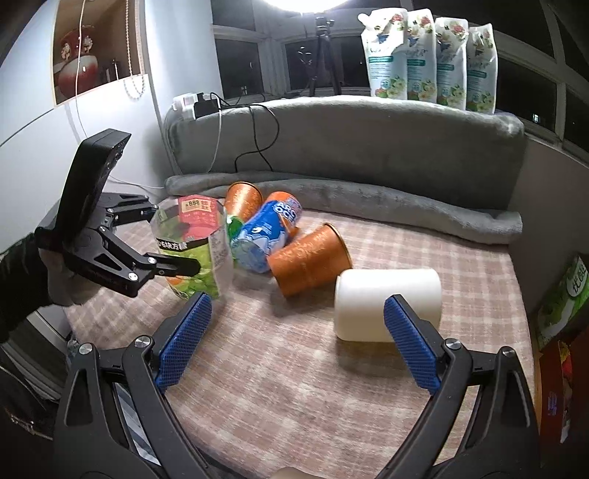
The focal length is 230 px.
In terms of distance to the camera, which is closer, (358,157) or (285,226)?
(285,226)

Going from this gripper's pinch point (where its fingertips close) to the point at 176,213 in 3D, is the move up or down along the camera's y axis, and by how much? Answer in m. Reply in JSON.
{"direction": "up", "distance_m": 0.057}

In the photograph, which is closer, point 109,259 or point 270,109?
point 109,259

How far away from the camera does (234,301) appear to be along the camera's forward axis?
275mm

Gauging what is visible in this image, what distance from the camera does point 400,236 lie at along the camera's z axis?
1.107 ft

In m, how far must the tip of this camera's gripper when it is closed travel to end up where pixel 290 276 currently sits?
0.117

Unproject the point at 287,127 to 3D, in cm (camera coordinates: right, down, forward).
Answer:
(-1.6, -20.3, 40.4)

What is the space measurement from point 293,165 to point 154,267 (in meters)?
0.351

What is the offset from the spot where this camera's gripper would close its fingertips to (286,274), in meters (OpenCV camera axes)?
(-0.011, 0.009, 0.116)

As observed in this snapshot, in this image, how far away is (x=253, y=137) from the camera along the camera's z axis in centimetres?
44.9

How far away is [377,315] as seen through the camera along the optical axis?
17.4 centimetres

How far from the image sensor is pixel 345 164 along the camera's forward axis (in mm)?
401

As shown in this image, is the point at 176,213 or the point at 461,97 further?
the point at 461,97

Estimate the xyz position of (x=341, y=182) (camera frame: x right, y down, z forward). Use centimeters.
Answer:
(8.3, -9.2, 39.9)

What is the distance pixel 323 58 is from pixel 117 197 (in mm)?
448

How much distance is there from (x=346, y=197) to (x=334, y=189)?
27 mm

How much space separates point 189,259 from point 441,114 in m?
0.398

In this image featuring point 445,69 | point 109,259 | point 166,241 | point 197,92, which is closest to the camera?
point 109,259

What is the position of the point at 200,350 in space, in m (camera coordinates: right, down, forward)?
(-0.108, 0.133, 0.216)

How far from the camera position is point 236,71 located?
0.881 meters

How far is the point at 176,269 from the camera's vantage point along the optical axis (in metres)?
0.179

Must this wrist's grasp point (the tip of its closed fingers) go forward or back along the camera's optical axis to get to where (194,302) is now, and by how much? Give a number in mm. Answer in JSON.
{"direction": "back", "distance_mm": 30}

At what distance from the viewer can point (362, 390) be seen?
16.5 cm

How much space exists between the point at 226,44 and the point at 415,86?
88.2cm

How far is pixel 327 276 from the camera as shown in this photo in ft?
0.834

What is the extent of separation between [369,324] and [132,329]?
304 millimetres

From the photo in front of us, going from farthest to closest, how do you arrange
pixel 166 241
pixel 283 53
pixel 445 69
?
pixel 283 53 → pixel 445 69 → pixel 166 241
